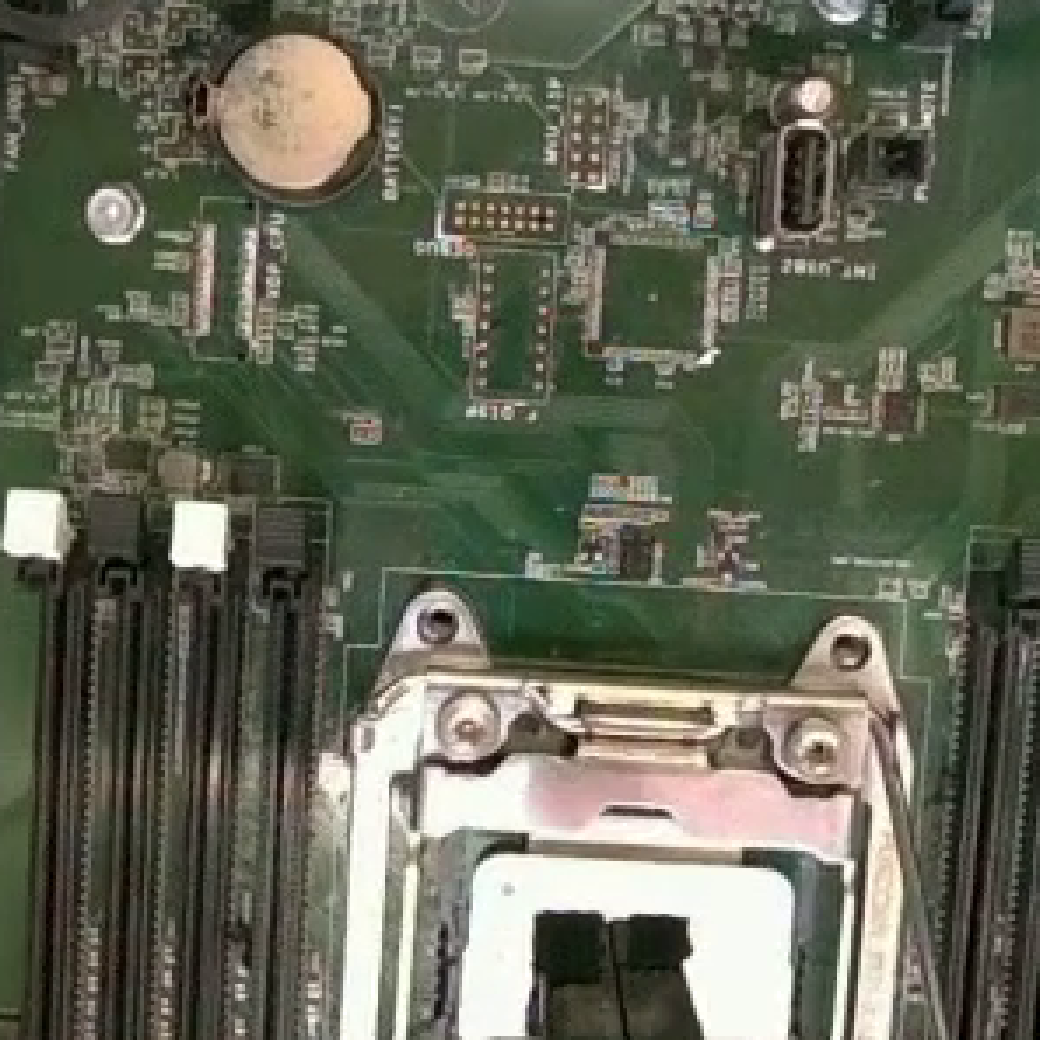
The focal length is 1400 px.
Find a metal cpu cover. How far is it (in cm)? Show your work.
Position in the image: (484, 761)
Edge pixels: (348, 841), (897, 871)
Size in pixels = sqrt((897 - 348)^2 + (871 - 841)^2) = 550 px
Real size: about 7.5 cm
Distance from the camera = focal length * real size / size in pixels = 1400 * 7.5 / 550 = 19.1 cm
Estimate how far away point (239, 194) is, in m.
0.185
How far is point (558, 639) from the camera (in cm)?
18.9
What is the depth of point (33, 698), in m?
0.187
